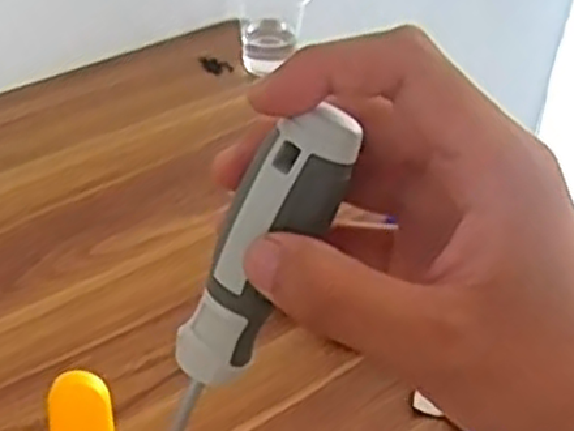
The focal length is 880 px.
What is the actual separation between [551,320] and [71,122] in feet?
2.027

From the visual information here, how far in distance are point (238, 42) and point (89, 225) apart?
283mm

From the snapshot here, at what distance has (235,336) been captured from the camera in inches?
9.98

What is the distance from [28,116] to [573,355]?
0.639m

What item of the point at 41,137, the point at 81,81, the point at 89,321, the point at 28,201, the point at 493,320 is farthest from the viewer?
the point at 81,81

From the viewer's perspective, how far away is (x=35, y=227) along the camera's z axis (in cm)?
64.3

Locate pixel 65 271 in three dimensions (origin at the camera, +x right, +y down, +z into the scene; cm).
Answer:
(-15.4, 3.8, 60.4)

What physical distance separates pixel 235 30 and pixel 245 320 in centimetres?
64.3

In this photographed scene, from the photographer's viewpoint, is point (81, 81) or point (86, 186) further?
point (81, 81)

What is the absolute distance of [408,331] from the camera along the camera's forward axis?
22.0 centimetres

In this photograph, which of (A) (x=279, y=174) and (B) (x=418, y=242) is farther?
(B) (x=418, y=242)

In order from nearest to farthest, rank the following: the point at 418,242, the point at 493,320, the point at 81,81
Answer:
the point at 493,320
the point at 418,242
the point at 81,81

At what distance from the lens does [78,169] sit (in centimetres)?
71.3

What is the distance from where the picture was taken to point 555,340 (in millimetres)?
224

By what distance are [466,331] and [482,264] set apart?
18mm

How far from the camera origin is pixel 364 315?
22.1 cm

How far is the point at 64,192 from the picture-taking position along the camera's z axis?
2.237ft

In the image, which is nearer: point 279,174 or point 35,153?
point 279,174

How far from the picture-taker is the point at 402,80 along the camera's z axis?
0.225 meters

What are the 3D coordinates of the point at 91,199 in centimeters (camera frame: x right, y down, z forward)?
(-15.1, -1.3, 67.7)

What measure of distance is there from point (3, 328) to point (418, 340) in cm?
40.1

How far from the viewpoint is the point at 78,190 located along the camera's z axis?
688 millimetres

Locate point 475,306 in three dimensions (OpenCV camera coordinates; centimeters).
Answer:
(4.7, 2.3, 22.3)
